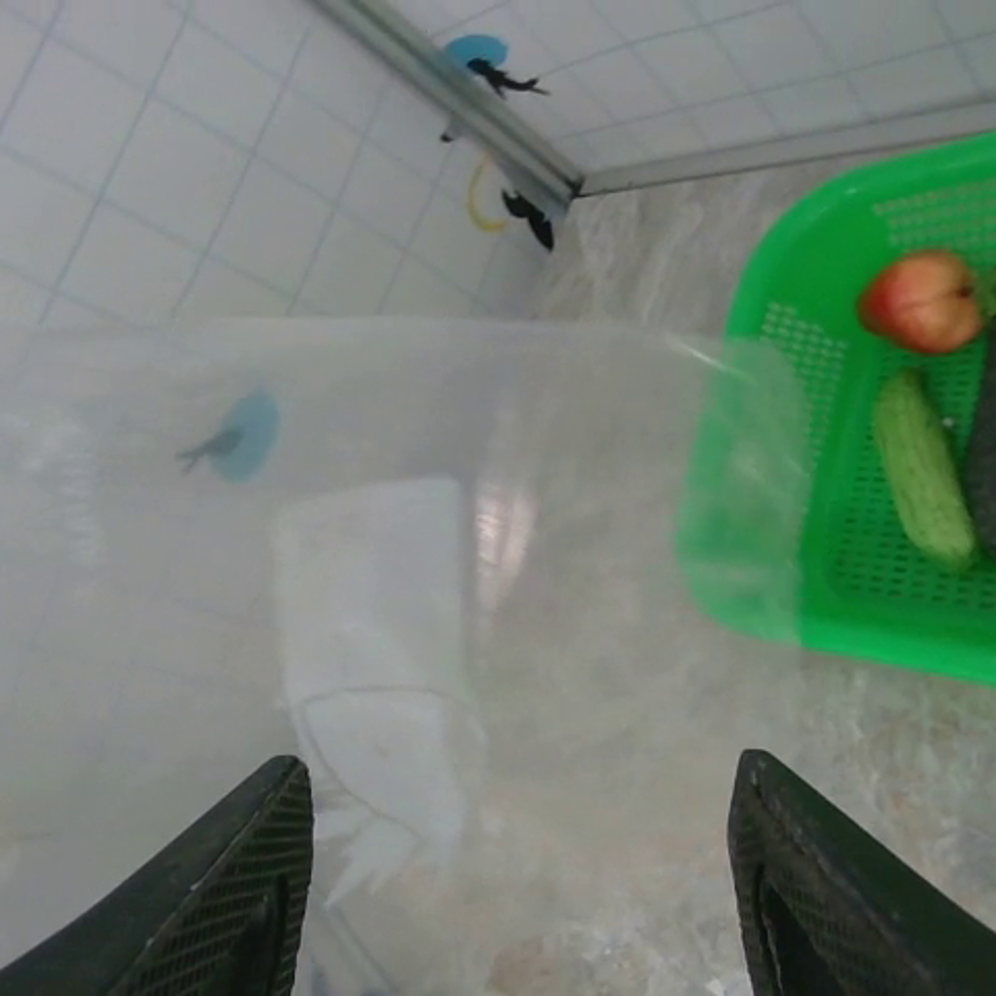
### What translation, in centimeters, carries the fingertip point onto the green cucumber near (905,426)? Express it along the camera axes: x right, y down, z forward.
(21.8, -7.4, 34.5)

